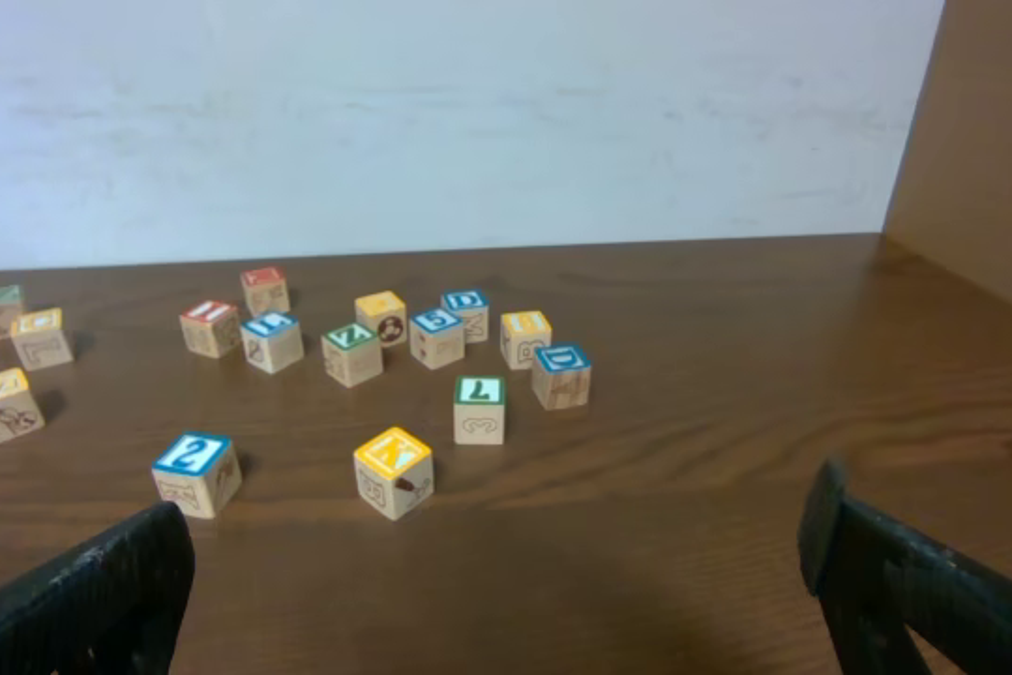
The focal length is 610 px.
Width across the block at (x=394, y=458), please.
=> 45mm
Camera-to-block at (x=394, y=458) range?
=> 314mm
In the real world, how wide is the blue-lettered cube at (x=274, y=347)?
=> 39mm
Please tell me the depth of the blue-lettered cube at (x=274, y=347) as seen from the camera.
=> 422mm
